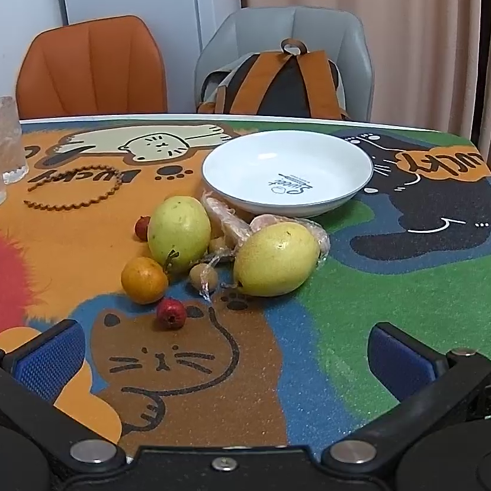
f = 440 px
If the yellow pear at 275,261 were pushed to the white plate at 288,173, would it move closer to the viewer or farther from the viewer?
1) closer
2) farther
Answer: 2
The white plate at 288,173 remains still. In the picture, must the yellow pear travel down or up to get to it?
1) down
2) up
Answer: 2
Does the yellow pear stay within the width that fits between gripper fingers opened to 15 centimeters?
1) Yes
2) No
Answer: 1
